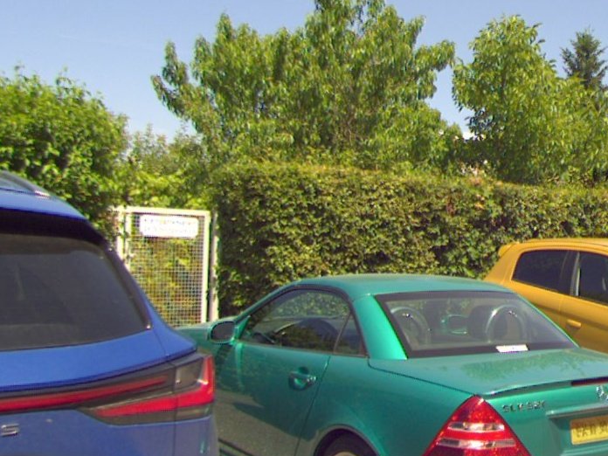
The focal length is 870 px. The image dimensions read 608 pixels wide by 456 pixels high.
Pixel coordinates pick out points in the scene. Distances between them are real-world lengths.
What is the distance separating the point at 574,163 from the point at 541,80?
3.88 meters

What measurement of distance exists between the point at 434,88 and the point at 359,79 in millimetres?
1103

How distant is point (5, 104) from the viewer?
318 inches

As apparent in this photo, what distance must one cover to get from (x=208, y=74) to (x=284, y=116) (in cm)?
111

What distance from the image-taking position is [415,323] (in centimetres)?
417

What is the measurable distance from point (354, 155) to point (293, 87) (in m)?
1.94

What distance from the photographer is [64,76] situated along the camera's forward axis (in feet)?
26.9

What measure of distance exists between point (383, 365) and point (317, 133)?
9185 mm

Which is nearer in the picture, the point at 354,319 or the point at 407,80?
the point at 354,319

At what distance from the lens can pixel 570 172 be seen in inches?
525

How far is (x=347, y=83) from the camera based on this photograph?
37.2 feet

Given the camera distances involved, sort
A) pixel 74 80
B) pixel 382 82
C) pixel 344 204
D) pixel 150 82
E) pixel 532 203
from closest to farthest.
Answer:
pixel 74 80 < pixel 344 204 < pixel 382 82 < pixel 532 203 < pixel 150 82

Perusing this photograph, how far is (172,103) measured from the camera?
14.4 metres

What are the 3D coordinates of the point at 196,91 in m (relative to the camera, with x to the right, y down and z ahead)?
(-1.59, -2.03, 14.03)

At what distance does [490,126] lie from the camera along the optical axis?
43.4 ft

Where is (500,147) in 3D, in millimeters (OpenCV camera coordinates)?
(3069, -1224, 13303)

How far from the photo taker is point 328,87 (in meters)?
11.1

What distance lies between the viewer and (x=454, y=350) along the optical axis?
4.01m

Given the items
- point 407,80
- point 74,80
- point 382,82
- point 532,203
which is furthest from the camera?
point 407,80

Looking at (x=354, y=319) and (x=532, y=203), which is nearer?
(x=354, y=319)

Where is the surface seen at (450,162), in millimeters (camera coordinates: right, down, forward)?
(2252, -971, 13104)

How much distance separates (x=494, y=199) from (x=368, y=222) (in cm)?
200

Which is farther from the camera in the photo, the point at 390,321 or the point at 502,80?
the point at 502,80
